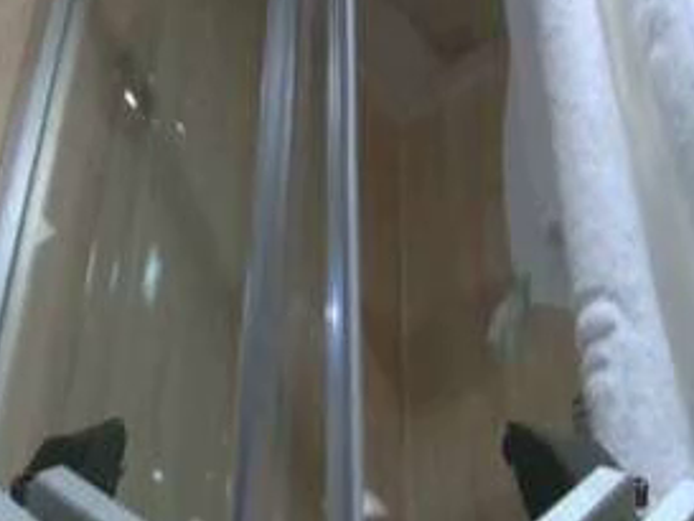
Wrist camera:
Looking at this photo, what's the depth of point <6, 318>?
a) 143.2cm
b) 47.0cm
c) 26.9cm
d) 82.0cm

d

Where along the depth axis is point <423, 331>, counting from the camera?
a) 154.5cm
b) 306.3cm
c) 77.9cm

a

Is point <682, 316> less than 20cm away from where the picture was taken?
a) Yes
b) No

b

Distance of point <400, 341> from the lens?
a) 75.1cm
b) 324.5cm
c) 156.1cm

c

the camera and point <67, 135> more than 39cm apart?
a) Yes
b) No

a

